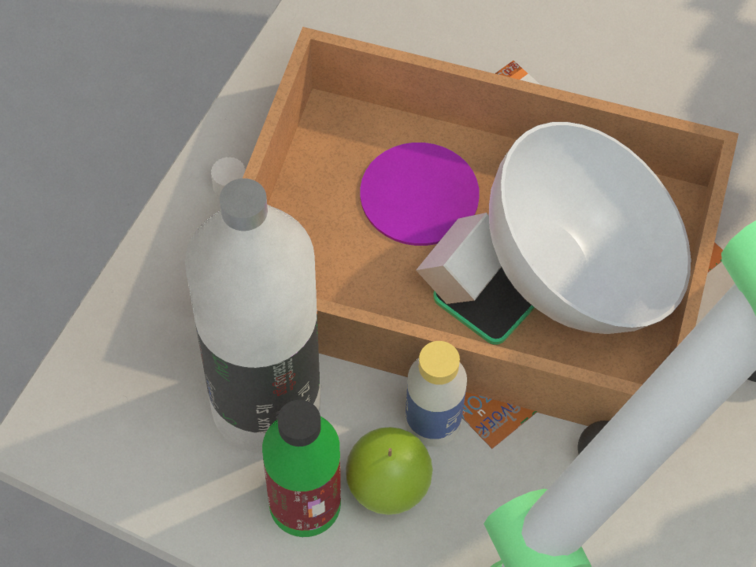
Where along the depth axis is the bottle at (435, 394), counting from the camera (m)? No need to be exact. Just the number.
1.2
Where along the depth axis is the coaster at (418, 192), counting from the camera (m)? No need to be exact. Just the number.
1.4
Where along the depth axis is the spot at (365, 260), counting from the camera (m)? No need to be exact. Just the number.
1.4
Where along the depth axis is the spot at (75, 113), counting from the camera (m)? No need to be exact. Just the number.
2.4
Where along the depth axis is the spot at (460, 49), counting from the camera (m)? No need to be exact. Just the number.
1.5
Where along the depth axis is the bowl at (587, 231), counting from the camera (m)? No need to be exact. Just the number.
1.4
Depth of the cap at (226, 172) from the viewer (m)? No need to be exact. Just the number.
1.4
